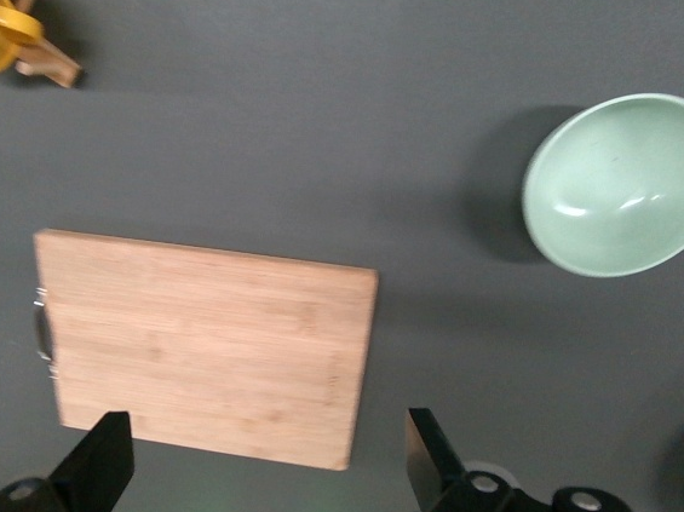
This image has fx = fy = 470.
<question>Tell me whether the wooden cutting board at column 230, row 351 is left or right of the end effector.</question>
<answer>The answer is left.</answer>
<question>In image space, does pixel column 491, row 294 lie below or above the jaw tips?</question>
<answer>Pixel column 491, row 294 appears above the jaw tips in the image.</answer>
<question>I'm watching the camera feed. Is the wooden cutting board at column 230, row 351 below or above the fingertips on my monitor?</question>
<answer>The wooden cutting board at column 230, row 351 appears above the fingertips in the photo.</answer>
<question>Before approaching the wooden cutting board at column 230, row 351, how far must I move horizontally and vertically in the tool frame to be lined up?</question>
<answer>Move the gripper 6.1 centimeters to the left and 5.5 centimeters down.</answer>
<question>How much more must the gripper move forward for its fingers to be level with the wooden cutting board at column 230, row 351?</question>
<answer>Approximately 30.7 centimeters.</answer>
